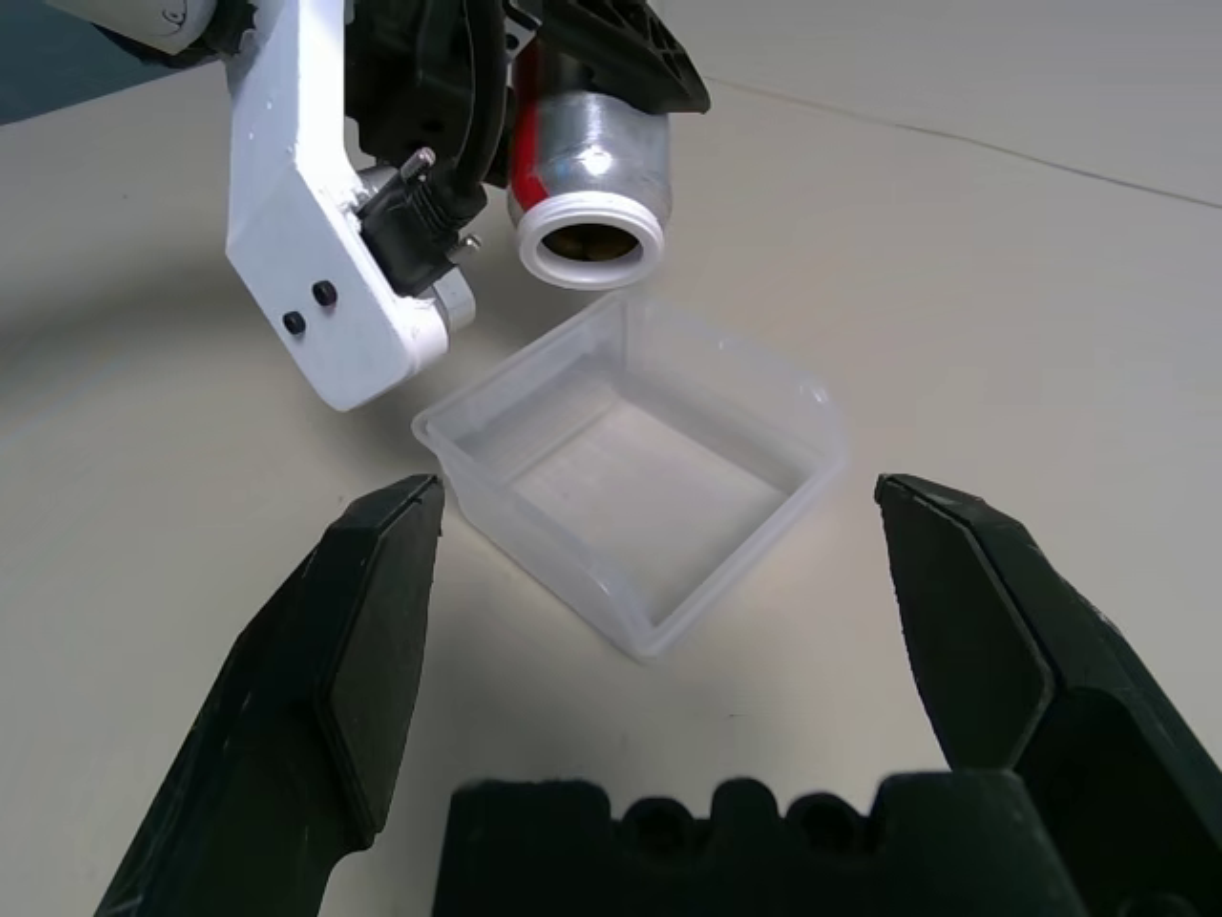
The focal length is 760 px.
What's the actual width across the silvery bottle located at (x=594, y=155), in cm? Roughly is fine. about 5 centimetres
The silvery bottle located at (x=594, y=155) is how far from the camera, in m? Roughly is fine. about 0.23 metres
